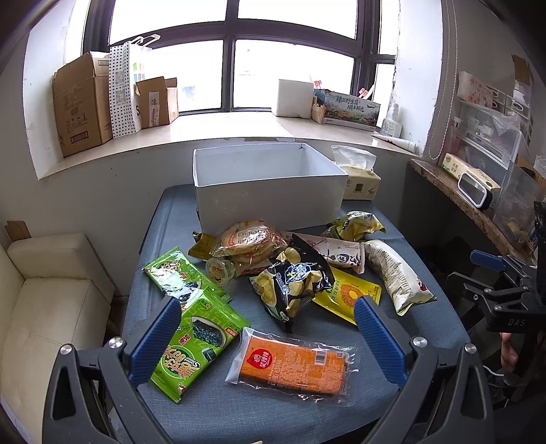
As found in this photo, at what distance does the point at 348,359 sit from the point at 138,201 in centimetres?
65.6

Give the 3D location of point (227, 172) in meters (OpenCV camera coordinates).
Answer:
(-0.106, -0.162, 0.504)

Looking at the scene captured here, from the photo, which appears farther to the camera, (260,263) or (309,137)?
(309,137)

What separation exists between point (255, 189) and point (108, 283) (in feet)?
2.708

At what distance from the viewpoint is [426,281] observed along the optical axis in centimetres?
33.5

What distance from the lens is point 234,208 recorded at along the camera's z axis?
1.141ft

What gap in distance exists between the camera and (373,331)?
0.085m

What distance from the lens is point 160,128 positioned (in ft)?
2.059

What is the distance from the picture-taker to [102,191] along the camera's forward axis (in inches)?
19.28

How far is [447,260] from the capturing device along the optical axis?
3.339 ft

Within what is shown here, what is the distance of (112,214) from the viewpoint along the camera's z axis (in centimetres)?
55.0

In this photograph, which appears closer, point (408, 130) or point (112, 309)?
point (408, 130)

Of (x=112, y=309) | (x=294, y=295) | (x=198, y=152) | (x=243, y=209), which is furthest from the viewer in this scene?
(x=112, y=309)

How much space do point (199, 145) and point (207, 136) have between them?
0.040 metres

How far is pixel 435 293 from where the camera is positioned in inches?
12.20

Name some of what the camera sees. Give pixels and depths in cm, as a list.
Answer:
- orange packet (293, 367): 21.2 cm
- white box (270, 195): 35.3 cm
- blue tablecloth (164, 219): 43.1 cm

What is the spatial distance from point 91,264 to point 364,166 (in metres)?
0.994

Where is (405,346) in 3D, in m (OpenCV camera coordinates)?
(0.054, 0.044, 0.062)
